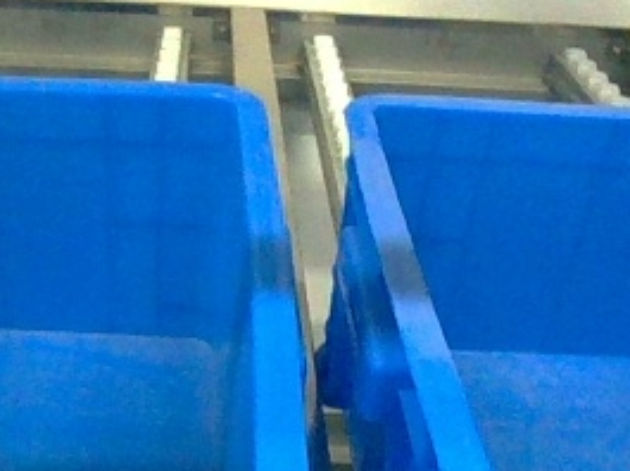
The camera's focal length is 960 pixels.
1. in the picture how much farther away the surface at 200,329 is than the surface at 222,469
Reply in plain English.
8.3cm farther.
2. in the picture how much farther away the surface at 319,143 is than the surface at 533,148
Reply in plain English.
40.5cm farther.
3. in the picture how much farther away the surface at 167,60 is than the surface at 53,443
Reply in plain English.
51.7cm farther.
